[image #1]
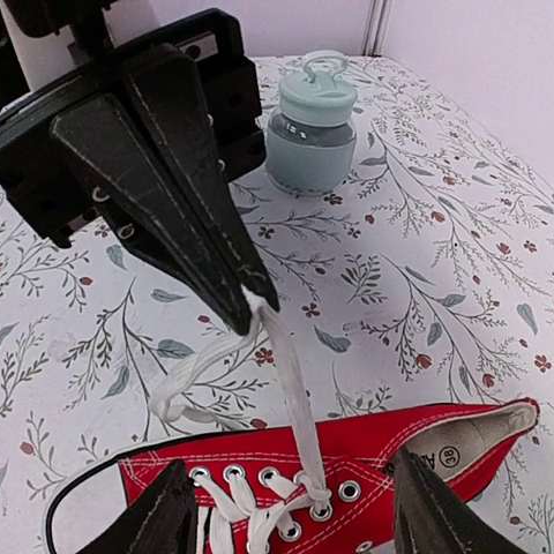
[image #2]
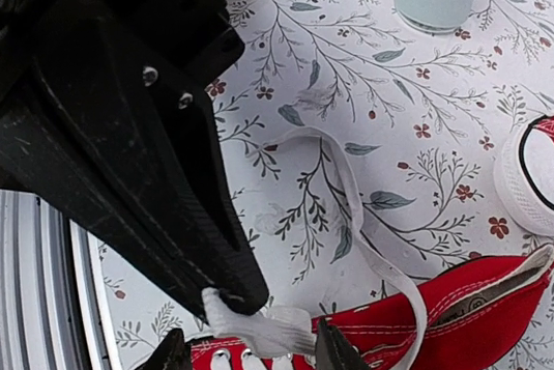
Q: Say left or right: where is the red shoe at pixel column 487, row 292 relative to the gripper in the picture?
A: Right
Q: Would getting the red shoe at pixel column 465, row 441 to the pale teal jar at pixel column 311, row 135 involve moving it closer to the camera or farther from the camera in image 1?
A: Farther
